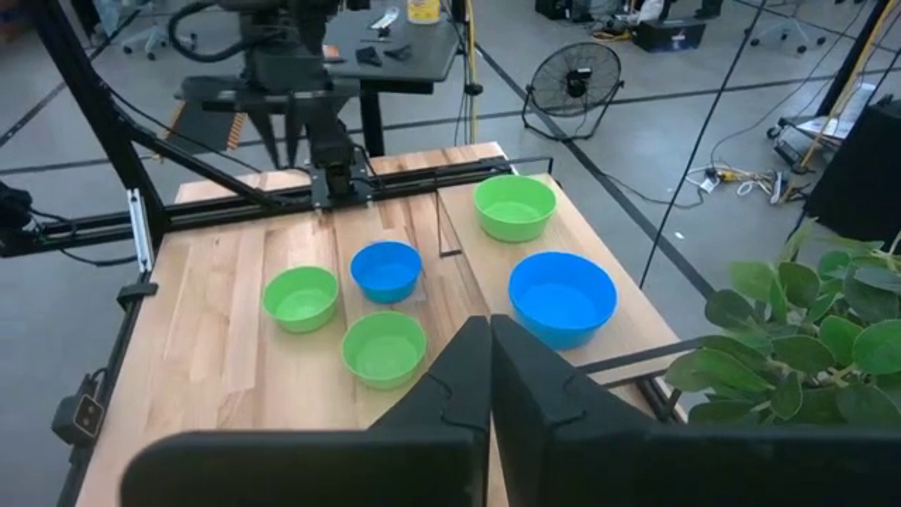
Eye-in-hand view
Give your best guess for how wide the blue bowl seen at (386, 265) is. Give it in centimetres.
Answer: ~11.2 centimetres
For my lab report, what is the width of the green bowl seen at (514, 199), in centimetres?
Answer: ~11.2 centimetres
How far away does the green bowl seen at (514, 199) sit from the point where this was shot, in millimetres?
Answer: ~699 millimetres
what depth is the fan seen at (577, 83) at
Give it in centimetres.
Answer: ~282.3 centimetres
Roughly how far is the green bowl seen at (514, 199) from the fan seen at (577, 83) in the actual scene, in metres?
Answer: ~2.446 metres
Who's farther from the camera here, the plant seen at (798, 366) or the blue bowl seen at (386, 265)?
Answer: the blue bowl
